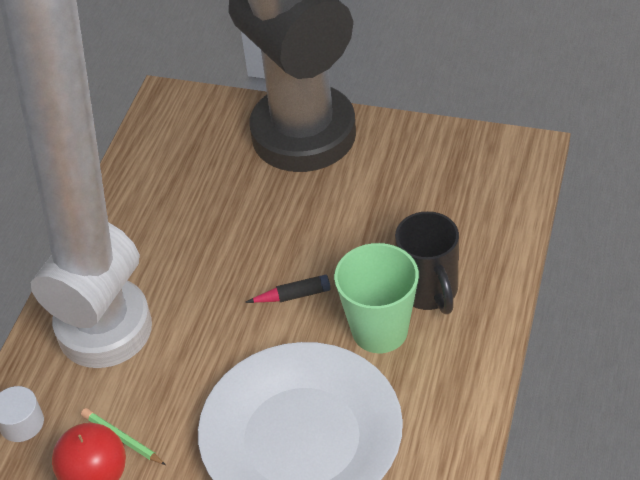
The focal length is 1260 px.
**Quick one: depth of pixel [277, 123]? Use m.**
1.50 m

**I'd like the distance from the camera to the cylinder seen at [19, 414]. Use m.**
1.27 m

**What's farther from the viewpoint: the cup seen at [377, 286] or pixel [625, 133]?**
pixel [625, 133]

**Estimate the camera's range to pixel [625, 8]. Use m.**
2.90 m

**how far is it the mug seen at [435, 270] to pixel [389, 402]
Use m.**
0.15 m

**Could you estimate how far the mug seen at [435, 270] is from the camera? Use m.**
1.31 m

